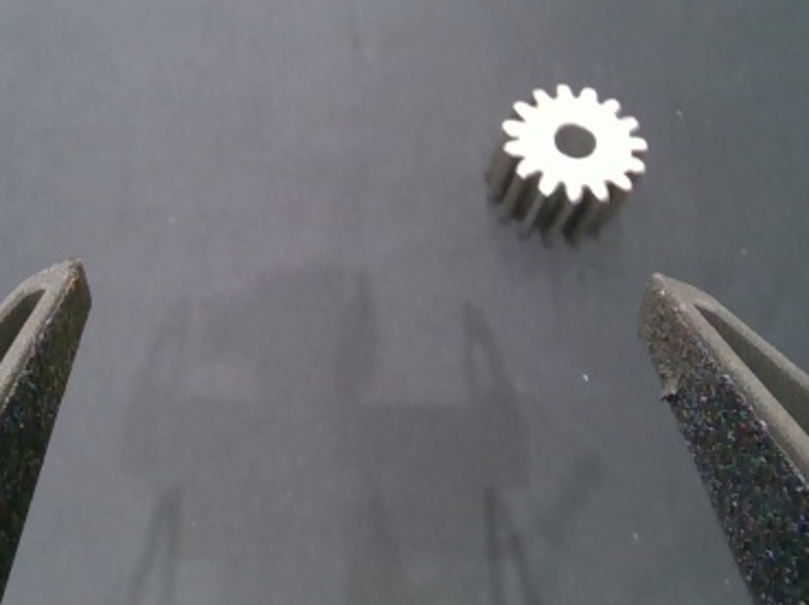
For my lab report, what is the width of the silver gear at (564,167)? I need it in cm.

Roughly 4.9 centimeters.

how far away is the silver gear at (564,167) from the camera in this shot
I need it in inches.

Approximately 9.9 inches.

